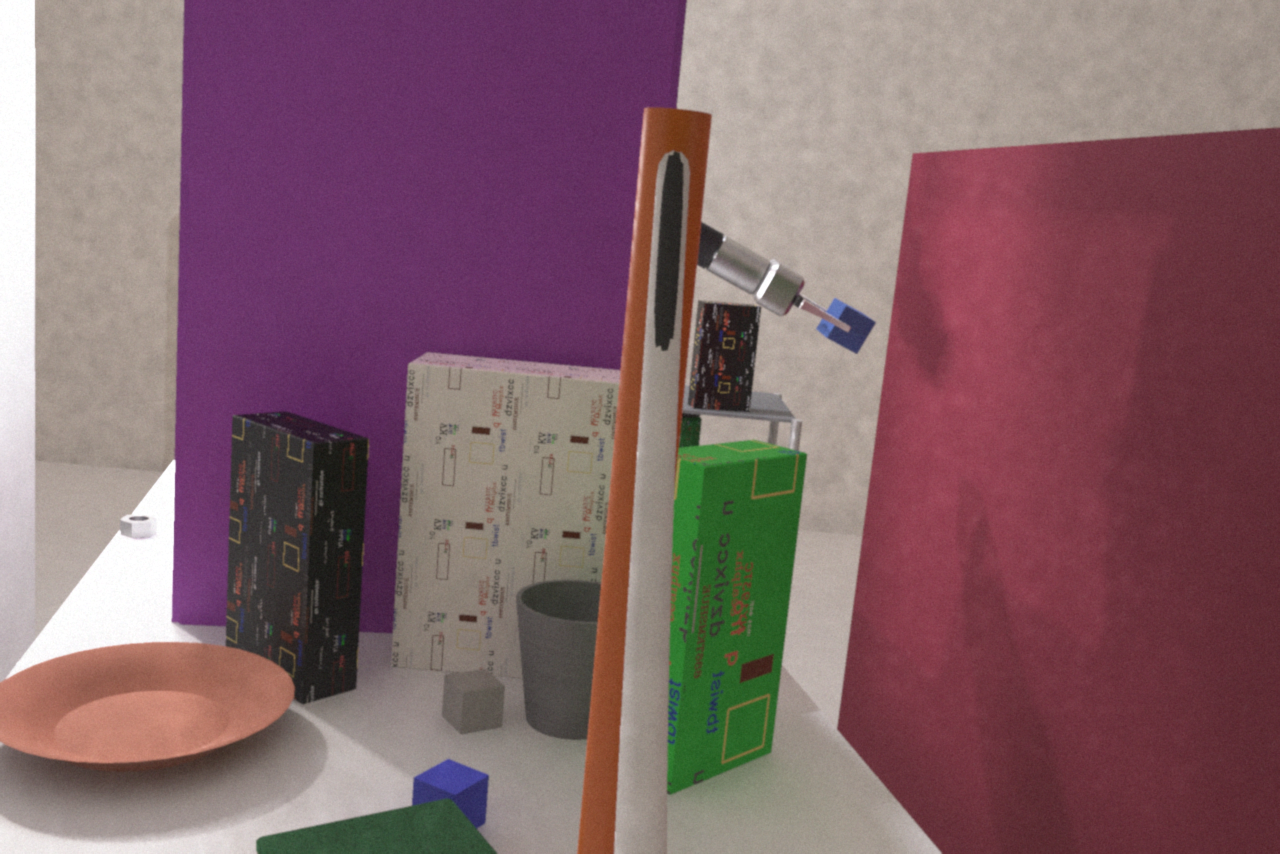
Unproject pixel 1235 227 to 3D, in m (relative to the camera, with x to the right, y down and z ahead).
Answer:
(0.467, -0.156, 0.908)

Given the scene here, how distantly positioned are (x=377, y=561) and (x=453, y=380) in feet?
0.531

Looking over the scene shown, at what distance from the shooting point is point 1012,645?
1188 millimetres

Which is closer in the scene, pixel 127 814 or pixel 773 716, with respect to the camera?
pixel 127 814

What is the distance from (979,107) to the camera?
4054 mm

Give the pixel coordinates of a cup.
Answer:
(558,654)

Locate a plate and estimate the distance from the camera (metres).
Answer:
(141, 704), 0.667 metres

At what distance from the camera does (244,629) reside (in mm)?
733

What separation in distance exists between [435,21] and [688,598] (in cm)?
40.9

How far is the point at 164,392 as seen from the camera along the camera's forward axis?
4.252m

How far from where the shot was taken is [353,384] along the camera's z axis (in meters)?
0.784

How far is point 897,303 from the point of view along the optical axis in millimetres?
1489

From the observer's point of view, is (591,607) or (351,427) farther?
(351,427)

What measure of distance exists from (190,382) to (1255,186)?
796mm

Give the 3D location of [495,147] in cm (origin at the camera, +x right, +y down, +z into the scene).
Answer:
(-9.6, -18.5, 76.6)

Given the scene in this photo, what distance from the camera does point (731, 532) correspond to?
620 mm

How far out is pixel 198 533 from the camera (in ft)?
2.592

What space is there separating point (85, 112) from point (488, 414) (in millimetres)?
3978
